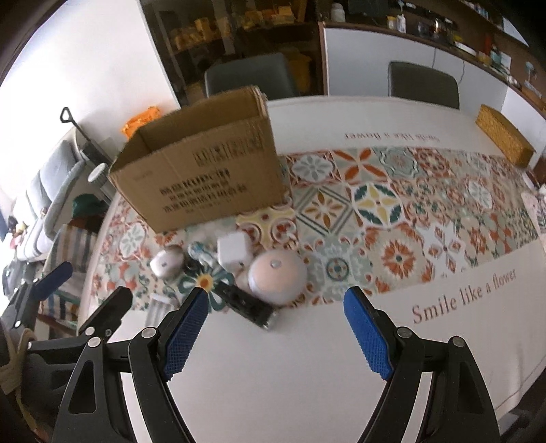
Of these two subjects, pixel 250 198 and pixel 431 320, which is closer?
pixel 431 320

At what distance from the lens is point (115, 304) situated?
99 mm

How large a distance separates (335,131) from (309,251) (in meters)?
0.313

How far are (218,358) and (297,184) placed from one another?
29.5 cm

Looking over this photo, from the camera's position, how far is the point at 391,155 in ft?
1.198

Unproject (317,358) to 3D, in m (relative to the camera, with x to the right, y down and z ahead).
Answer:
(0.048, 0.143, 0.210)

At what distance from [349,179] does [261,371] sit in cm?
32.5

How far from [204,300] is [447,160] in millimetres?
534

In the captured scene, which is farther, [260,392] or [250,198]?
[250,198]

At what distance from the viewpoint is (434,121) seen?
1.428 ft

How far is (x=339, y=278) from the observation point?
25.7 cm

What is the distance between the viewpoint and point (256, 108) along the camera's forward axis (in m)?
0.315

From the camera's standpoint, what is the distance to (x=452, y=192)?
11.67 inches

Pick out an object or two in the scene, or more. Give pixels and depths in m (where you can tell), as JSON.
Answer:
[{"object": "open cardboard box", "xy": [205, 177], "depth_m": 0.254}, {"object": "white tablecloth", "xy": [342, 357], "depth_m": 0.205}, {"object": "wicker basket", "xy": [503, 139]}, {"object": "round pinkish dome light", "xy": [276, 276], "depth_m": 0.237}, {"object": "silver mouse", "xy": [167, 262], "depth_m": 0.275}, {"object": "white battery charger", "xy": [159, 308], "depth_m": 0.260}]

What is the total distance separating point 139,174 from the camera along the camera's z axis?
22.2 cm

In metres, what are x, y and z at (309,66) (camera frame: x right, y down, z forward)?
(0.186, -0.963, 0.907)

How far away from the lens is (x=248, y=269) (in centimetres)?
28.3

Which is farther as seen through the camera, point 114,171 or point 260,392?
point 114,171
